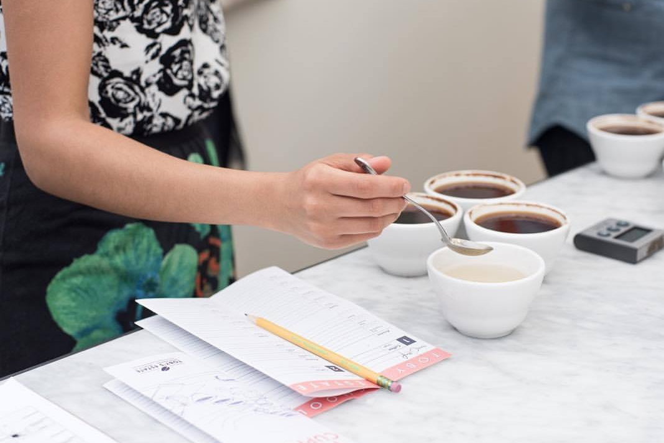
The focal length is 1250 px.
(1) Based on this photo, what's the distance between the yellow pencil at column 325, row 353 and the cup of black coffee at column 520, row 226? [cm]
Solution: Approx. 25.9cm
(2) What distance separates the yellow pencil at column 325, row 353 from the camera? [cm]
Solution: Approx. 101.6cm
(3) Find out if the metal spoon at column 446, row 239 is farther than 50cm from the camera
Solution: Yes
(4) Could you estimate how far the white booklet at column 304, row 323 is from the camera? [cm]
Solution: Approx. 106.9cm
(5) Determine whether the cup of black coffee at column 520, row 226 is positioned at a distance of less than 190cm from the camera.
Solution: Yes
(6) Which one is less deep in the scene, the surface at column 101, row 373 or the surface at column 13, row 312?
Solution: The surface at column 101, row 373
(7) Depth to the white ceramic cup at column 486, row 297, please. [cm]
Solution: Approx. 102.2cm
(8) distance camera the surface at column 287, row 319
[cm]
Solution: Approx. 107.5cm
